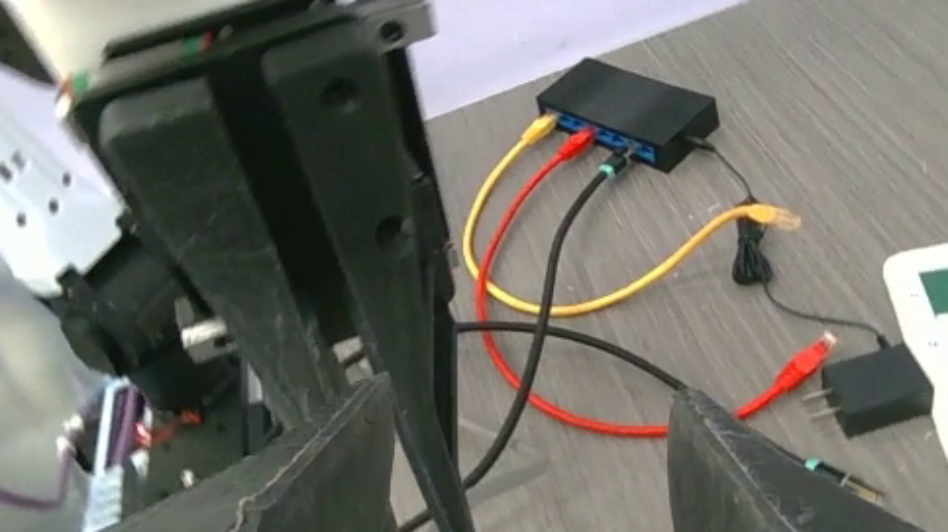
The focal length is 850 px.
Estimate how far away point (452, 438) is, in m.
0.221
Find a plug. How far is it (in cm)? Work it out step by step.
Position in the image: (878, 387)
Edges: (828, 405), (923, 374)
Apparent size = √((923 − 828)² + (405 − 374)²) = 100 px
Actual size ≈ 5.2 cm
Distance from the camera = focal length × actual size ÷ apparent size = 850 × 5.2 ÷ 100 = 44.2 cm
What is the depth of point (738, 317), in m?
0.541
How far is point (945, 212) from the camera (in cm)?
55.4
